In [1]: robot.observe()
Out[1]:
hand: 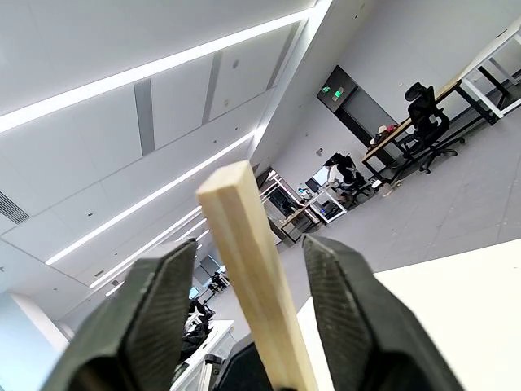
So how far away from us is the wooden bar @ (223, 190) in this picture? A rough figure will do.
0.08 m.
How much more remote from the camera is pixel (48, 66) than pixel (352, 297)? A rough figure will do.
1.49 m.
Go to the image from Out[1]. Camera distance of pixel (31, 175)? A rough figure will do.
2.06 m.
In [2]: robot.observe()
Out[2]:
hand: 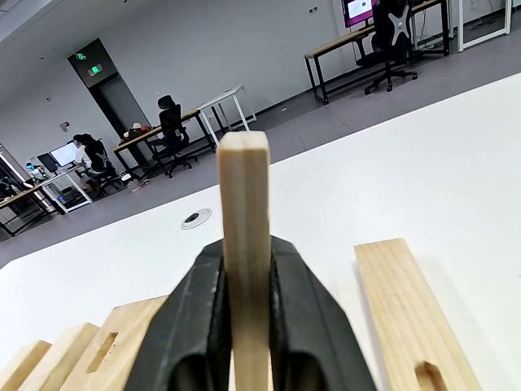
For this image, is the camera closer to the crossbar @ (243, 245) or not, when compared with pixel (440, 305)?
Yes.
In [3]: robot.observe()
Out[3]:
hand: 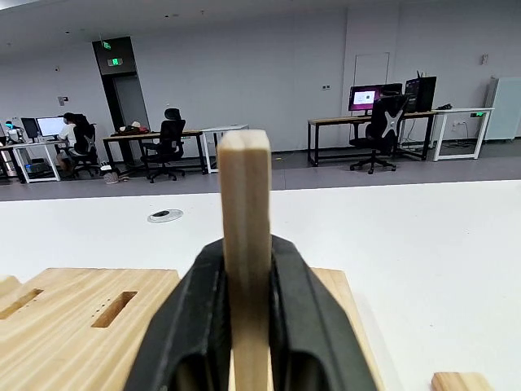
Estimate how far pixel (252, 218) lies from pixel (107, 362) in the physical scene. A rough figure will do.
0.11 m.
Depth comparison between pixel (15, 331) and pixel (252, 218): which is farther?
Pixel (15, 331).
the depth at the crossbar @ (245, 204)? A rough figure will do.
0.07 m.
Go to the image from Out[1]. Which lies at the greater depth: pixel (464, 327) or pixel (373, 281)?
Pixel (464, 327).
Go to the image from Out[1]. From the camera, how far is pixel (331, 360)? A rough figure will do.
0.07 m.
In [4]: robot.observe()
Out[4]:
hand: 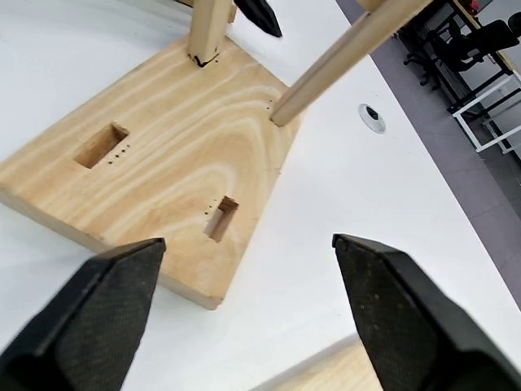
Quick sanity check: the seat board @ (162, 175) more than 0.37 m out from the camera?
No.
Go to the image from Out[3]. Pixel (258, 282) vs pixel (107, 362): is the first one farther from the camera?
No.
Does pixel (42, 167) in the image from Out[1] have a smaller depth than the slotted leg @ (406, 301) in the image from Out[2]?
No.
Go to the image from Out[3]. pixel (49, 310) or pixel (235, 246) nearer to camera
Pixel (235, 246).
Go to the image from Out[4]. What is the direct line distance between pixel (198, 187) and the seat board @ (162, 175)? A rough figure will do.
0.02 m.
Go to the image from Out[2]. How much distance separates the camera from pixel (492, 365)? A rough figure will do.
0.12 m.
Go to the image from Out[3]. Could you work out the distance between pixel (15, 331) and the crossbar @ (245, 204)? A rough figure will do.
0.16 m.
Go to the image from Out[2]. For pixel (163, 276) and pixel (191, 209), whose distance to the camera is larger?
Pixel (191, 209).
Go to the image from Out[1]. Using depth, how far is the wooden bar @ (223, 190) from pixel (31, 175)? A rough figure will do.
2.74 m.
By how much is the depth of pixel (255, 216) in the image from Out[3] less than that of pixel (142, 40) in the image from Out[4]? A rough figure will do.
0.16 m.
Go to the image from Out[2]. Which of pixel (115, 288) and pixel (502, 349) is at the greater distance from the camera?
Pixel (115, 288).
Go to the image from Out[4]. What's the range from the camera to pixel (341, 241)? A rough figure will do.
0.09 m.
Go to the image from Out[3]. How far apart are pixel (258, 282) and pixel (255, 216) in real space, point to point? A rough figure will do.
0.02 m.
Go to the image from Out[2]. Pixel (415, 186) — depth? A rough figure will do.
0.26 m.
